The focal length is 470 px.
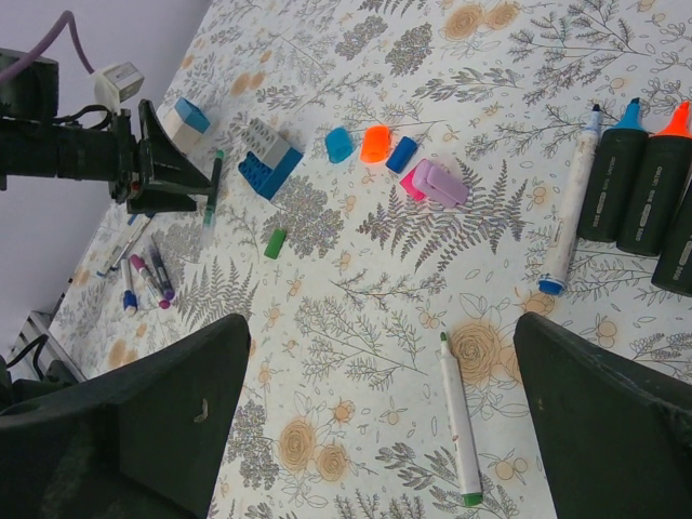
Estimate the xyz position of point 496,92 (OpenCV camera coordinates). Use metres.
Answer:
(0.127, -0.140, 0.383)

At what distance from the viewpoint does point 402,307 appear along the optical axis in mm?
369

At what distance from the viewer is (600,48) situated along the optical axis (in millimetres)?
335

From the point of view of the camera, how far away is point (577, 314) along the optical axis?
281 mm

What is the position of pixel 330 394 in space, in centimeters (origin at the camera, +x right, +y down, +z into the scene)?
(-1.2, 11.1, 38.6)

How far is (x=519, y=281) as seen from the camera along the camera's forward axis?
31.3cm

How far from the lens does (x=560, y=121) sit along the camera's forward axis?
33.5cm

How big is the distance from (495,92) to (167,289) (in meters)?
0.446

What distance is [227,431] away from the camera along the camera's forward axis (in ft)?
0.433

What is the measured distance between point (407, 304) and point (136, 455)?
29.5 centimetres

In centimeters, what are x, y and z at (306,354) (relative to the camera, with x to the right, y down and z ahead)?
(-3.4, 8.4, 41.8)

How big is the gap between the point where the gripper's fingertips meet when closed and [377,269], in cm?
25.1

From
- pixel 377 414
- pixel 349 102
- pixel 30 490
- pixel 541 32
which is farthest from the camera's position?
pixel 349 102

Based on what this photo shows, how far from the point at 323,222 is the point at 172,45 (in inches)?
26.68

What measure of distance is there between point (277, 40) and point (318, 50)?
10.9cm

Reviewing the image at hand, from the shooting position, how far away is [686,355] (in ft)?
0.779

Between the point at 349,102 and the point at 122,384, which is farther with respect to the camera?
the point at 349,102

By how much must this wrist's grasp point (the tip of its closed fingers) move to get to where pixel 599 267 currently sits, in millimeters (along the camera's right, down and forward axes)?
(149, -15, 134)

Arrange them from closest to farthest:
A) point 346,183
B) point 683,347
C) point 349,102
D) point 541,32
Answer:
point 683,347 → point 541,32 → point 346,183 → point 349,102

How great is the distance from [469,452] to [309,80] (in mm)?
456

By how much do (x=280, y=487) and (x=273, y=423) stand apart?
53mm

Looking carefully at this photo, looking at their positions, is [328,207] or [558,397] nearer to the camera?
[558,397]

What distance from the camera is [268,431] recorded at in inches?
16.35

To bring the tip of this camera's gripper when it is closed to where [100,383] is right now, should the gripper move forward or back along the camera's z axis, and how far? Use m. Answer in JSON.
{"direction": "back", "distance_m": 0.055}

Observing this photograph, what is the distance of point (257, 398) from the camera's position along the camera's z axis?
17.23 inches

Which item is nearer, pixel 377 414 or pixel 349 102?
pixel 377 414

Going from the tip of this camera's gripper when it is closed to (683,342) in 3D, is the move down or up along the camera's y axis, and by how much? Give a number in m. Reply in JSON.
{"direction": "down", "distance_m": 0.025}
